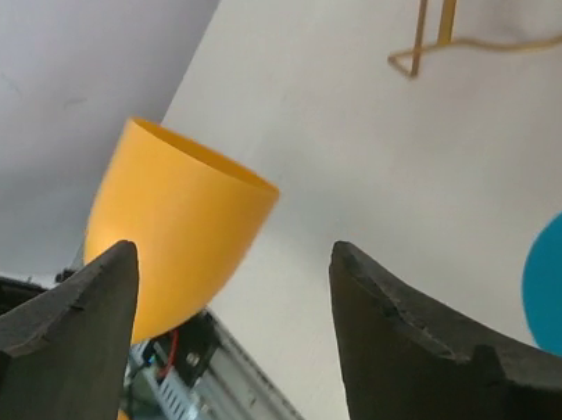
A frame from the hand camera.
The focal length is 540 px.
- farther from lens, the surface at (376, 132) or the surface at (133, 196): the surface at (376, 132)
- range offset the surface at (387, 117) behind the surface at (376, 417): 16.8 inches
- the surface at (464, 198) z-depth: 18.0 inches
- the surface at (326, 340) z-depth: 20.1 inches
